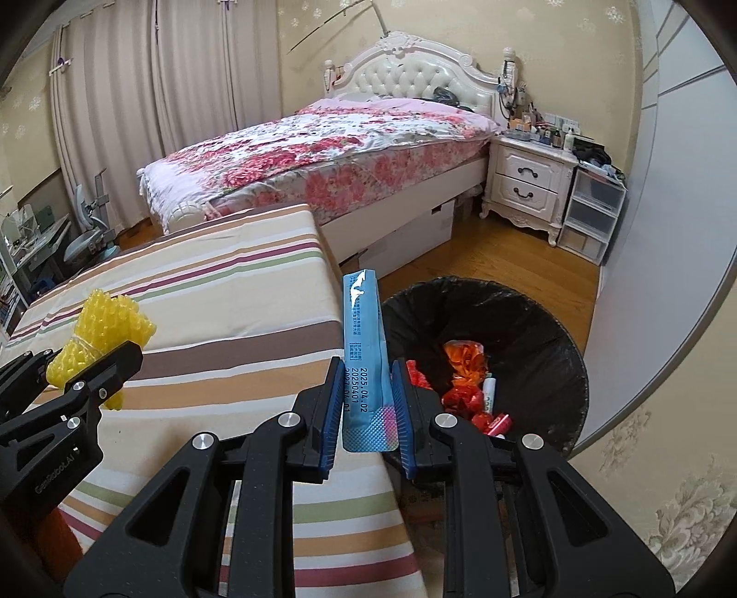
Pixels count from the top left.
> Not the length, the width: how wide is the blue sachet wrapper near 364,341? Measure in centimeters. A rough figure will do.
Around 2 cm across.
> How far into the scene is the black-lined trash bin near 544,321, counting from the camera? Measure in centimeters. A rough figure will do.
It's roughly 32 cm from the lens.
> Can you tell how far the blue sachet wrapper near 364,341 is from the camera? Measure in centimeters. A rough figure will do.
It's 13 cm away.
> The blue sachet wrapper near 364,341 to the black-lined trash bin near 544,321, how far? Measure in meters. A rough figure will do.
My estimate is 0.30 m.
